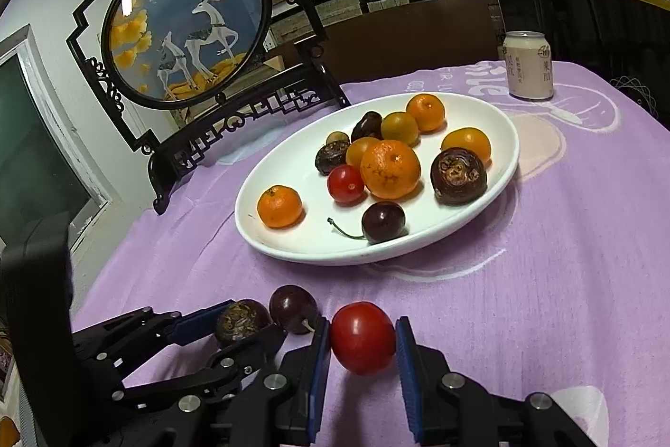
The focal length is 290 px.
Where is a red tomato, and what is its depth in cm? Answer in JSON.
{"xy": [362, 335], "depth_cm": 11.4}
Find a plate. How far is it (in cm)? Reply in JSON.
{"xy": [312, 241], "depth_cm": 22.2}
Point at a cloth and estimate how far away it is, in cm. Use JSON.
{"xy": [600, 286], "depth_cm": 12.4}
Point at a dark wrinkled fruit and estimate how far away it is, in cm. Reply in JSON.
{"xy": [457, 172], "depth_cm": 18.6}
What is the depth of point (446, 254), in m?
0.183
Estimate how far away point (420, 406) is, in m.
0.072
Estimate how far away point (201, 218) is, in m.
0.337
